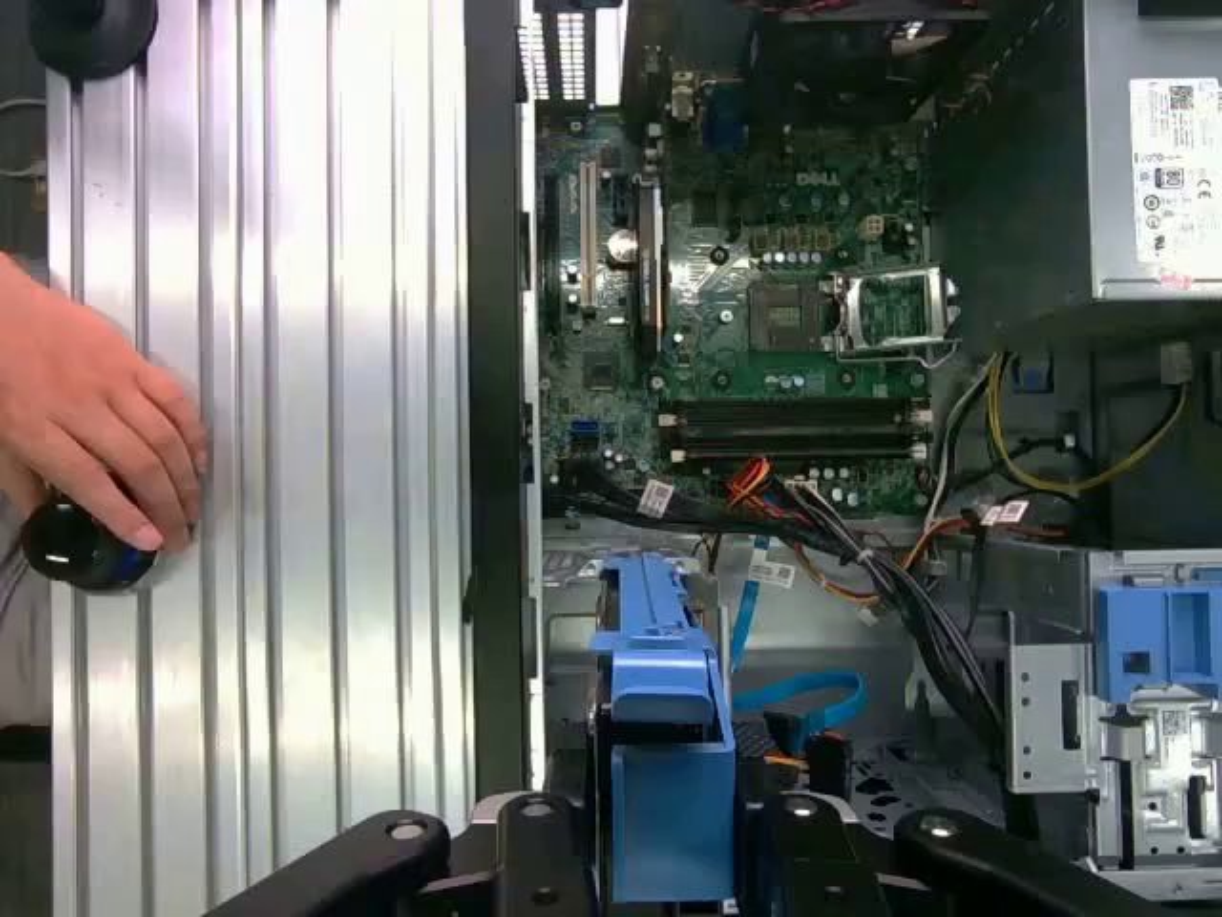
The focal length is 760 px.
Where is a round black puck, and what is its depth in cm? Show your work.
Location: (77, 545)
Edges: (67, 581), (100, 525)
Apparent size = sqrt((100 - 67)^2 + (581 - 525)^2) = 65 px
Physical size: about 3.6 cm
Distance from the camera = focal length * physical size / apparent size = 760 * 3.6 / 65 = 42.1 cm
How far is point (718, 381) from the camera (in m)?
0.451
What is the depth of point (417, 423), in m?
0.466
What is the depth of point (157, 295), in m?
0.465
